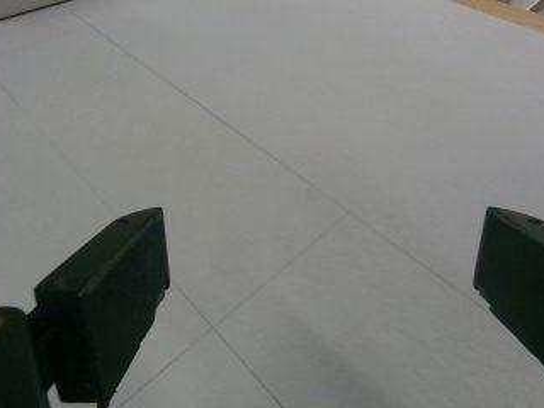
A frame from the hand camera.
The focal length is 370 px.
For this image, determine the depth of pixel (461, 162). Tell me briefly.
Roughly 225 mm from the viewpoint.
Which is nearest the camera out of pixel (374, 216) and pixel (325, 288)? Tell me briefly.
Looks like pixel (325, 288).
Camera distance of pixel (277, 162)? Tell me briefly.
Around 226 mm.
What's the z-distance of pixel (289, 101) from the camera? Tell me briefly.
Approximately 267 mm.
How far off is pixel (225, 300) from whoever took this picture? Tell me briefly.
Looks like 170 mm.
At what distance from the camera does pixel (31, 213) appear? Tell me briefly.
About 202 mm.
